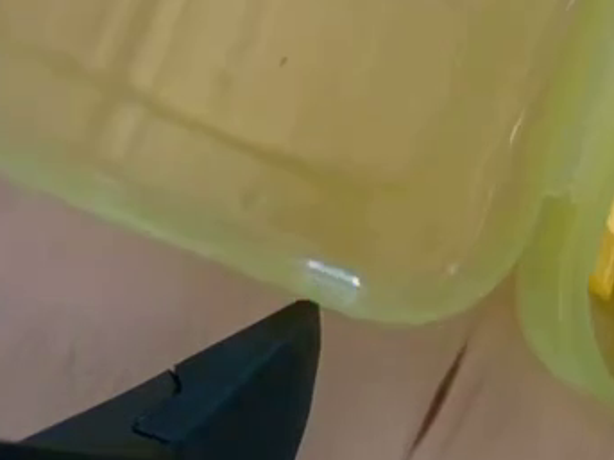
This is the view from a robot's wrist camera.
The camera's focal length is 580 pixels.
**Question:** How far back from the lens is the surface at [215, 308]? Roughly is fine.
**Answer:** roughly 12 cm

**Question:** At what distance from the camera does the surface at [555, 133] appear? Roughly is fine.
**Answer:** roughly 13 cm

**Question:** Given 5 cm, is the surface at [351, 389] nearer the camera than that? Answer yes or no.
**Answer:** no

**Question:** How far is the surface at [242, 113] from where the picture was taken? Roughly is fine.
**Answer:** roughly 13 cm

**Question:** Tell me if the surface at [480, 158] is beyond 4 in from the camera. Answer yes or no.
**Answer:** yes

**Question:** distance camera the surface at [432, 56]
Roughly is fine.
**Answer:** roughly 13 cm

